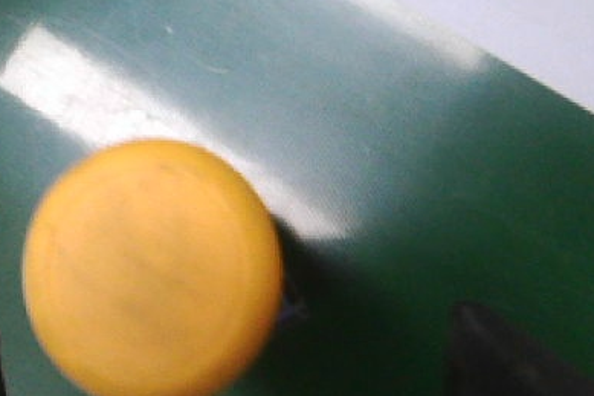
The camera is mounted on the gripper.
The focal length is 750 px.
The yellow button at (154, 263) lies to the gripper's left.
